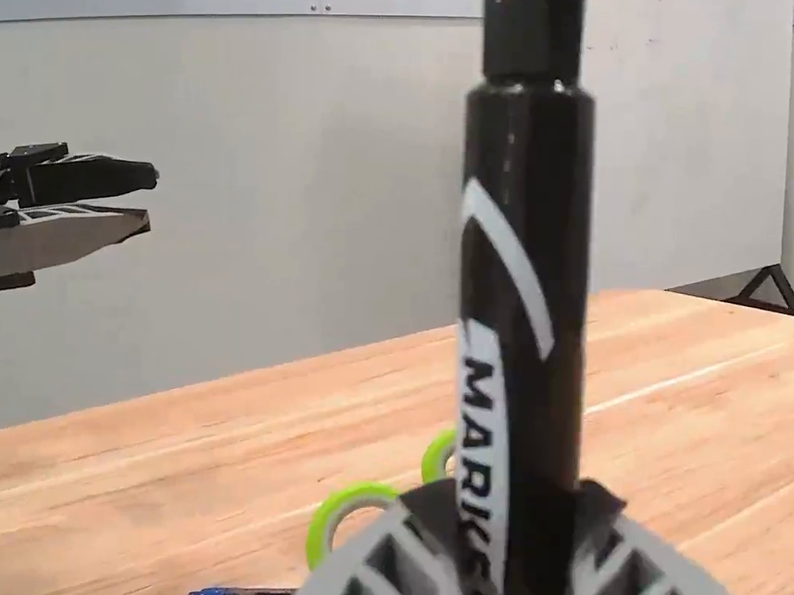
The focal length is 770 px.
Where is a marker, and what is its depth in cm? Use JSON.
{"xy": [526, 200], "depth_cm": 10.0}
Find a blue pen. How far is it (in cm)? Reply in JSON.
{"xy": [217, 593], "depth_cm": 43.2}
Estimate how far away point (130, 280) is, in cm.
187.2
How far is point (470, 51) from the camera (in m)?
2.299
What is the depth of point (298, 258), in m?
2.117
